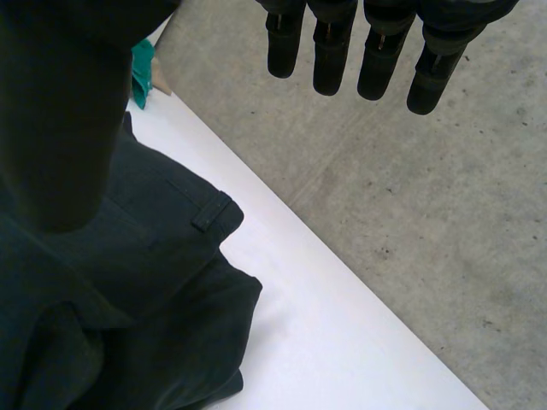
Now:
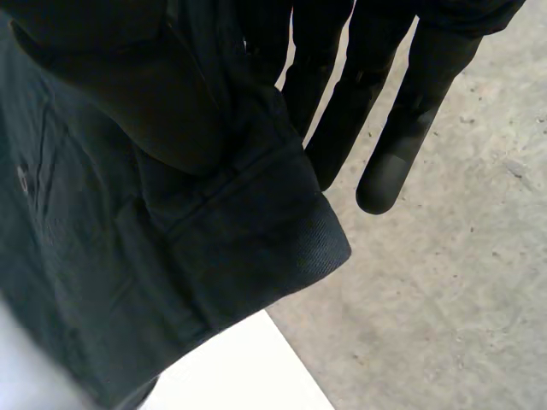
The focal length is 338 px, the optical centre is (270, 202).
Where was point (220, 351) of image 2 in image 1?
[342, 323]
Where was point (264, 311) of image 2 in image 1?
[363, 284]
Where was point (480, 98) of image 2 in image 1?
out of view
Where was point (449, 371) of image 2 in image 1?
out of view
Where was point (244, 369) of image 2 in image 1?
[372, 343]
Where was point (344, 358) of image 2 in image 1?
[474, 326]
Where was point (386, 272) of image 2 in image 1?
[515, 214]
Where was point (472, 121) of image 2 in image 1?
out of view
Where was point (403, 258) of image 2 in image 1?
[536, 194]
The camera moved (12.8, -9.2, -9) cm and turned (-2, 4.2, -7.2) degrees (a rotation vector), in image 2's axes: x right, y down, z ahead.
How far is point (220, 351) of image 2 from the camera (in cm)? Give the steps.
In image 1: (342, 323)
Lens distortion: small
With the camera's turn undone = (342, 323) rotated by (2, -4.2, 7.2) degrees = (301, 315)
Disparity in x = 301 - 220 = 81 px
Pixels from centre = 301 - 270 = 31 px
Depth = (focal length * move right - pixels from centre * move ahead) / disparity = (338 * 12.8 - 31 * (-9)) / 81 = (4326.4 - (-279)) / 81 = 4605.4 / 81 = 56.9 cm
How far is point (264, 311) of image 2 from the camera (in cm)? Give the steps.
In image 1: (363, 284)
Lens distortion: small
With the camera's turn undone = (363, 284) rotated by (2, -4.2, 7.2) degrees = (326, 280)
Disparity in x = 326 - 264 = 62 px
Pixels from centre = 326 - 270 = 56 px
Depth = (focal length * move right - pixels from centre * move ahead) / disparity = (338 * 12.8 - 56 * (-9)) / 62 = (4326.4 - (-504)) / 62 = 4830.4 / 62 = 77.9 cm
